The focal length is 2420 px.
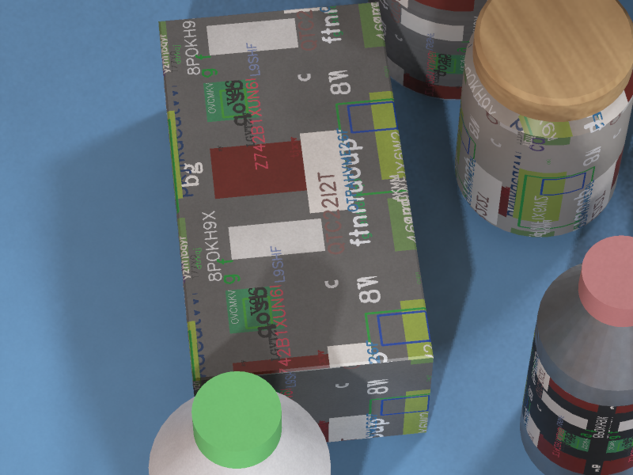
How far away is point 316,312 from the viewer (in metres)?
0.912

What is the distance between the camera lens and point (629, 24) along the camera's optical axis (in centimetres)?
93.6

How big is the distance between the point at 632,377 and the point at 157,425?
7.86 inches

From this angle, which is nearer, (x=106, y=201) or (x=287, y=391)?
(x=287, y=391)

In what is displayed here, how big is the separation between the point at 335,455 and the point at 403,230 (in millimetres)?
95

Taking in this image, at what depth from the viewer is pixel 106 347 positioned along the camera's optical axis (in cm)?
97.7

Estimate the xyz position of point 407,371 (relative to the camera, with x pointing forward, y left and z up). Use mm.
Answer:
(911, -34, -50)

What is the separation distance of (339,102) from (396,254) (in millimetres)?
73

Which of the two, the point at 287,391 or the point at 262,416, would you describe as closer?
the point at 262,416

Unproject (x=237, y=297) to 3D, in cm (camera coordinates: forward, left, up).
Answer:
(91.5, 3.0, -2.3)

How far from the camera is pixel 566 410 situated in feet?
2.937

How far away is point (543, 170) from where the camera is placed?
95.3cm

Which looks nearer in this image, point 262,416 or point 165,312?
point 262,416

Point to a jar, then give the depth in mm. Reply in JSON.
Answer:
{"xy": [544, 112], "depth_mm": 924}

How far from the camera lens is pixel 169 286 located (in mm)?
992

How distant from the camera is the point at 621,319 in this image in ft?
2.794

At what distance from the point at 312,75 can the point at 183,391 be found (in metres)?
0.136

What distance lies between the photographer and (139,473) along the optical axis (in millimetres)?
949
